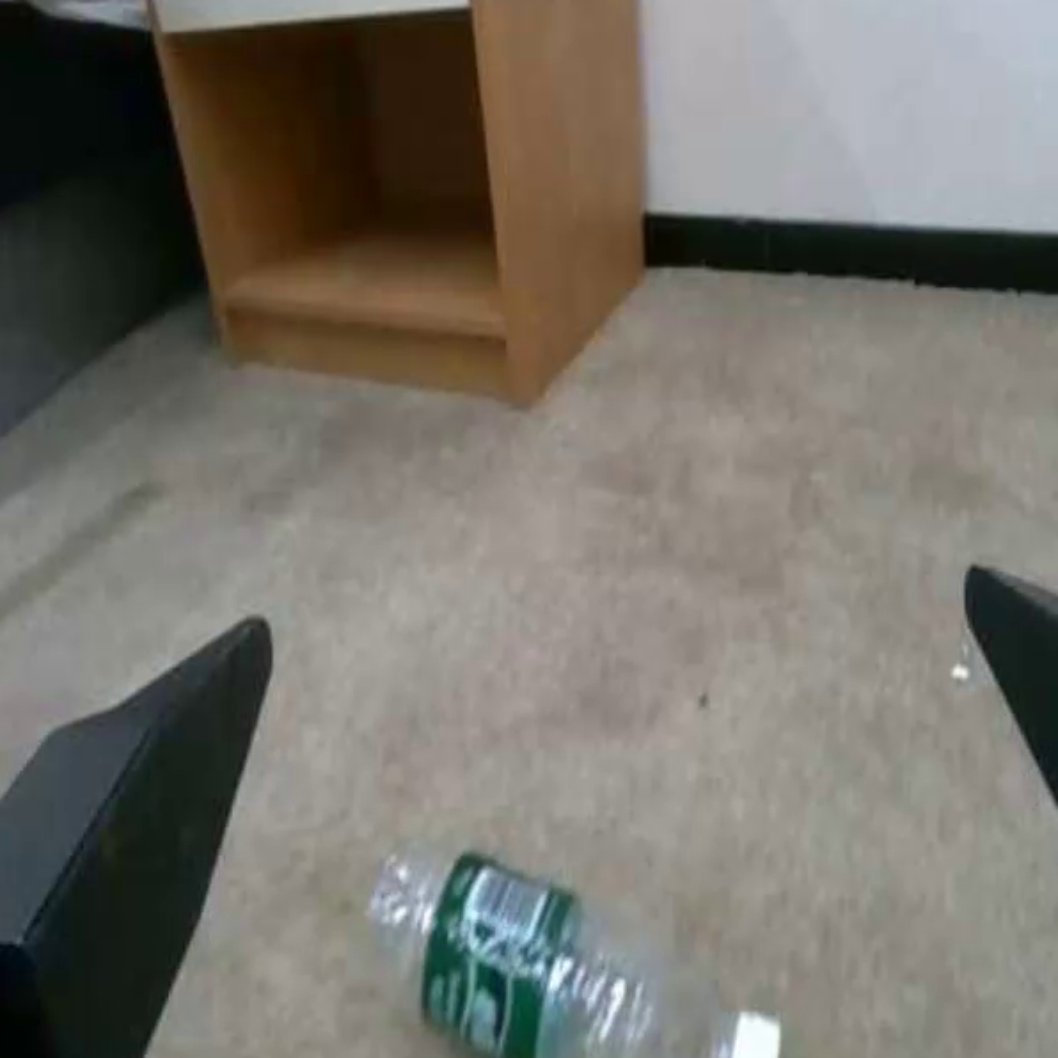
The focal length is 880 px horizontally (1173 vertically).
1. depth of the nightstand
Approx. 1119mm.
2. Can the hand, opened 30mm, get around the green label? Yes or no?
No.
